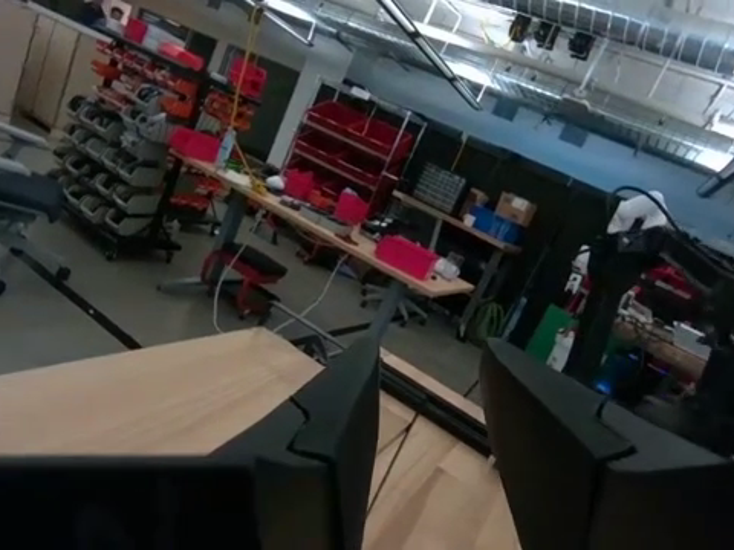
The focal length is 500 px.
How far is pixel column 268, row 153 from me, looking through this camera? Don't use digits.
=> Five hundred sixteen centimetres.
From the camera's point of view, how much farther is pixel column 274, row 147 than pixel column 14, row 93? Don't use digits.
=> Ninety-three centimetres.
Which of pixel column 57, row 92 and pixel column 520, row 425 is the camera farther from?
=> Pixel column 57, row 92.
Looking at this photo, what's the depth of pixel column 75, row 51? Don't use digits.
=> Four hundred eighteen centimetres.
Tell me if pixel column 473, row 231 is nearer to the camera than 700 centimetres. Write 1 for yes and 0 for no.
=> 1
